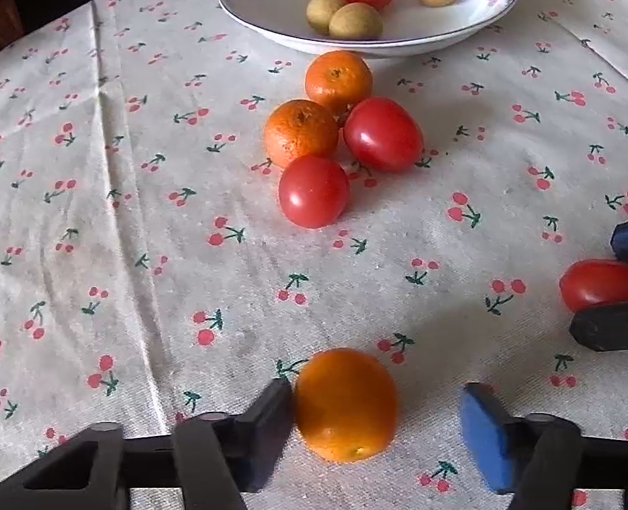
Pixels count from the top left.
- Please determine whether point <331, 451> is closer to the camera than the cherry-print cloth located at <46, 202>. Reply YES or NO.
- YES
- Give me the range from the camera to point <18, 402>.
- Relative to the camera, point <18, 402> sits at a depth of 0.172 metres.
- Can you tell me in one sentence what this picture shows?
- A gripper's dark fingers reach toward a small orange fruit on a pale cloth with a cherry pattern, with more small fruits and a white dish further back.
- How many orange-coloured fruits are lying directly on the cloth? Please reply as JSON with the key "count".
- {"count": 3}
